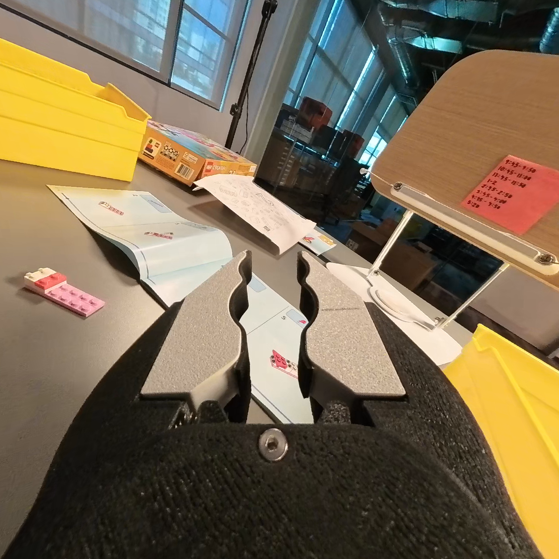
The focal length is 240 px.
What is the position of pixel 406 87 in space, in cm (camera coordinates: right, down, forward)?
(253.4, -383.2, 486.5)

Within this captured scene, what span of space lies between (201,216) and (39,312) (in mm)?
266

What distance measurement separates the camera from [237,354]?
2.90 inches

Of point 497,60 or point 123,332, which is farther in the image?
point 497,60

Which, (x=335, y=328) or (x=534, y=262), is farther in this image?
(x=534, y=262)

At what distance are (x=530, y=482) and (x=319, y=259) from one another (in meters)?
0.38

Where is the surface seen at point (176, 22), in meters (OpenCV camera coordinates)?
(-1.038, -2.585, 2.395)

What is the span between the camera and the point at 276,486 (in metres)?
0.04

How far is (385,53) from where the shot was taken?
4315 millimetres

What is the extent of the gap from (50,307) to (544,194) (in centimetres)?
50.0

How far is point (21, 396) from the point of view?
0.12 m

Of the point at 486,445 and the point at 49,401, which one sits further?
the point at 49,401

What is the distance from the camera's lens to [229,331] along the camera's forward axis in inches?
3.22

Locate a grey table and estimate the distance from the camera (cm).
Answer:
(31, 346), 14.3 cm

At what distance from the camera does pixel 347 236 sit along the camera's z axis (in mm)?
3528

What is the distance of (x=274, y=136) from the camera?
3583mm

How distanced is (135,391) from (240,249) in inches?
11.84

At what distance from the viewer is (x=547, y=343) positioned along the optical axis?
301.5 cm
